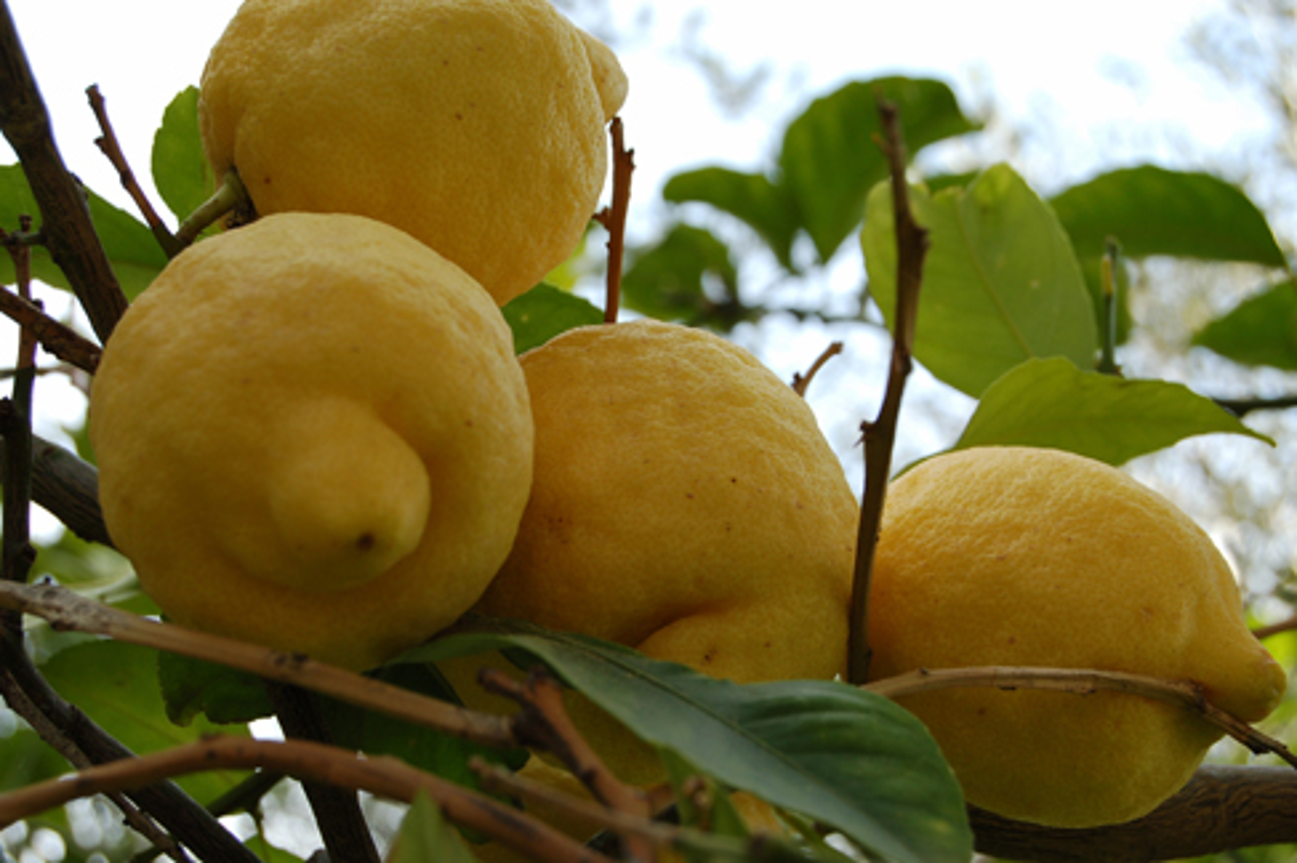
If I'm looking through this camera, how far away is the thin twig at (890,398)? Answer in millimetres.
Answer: 258 millimetres
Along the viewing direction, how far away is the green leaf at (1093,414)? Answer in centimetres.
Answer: 39.9 centimetres
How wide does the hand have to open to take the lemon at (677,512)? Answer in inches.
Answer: 2.6 inches
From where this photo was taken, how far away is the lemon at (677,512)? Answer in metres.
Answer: 0.285 metres
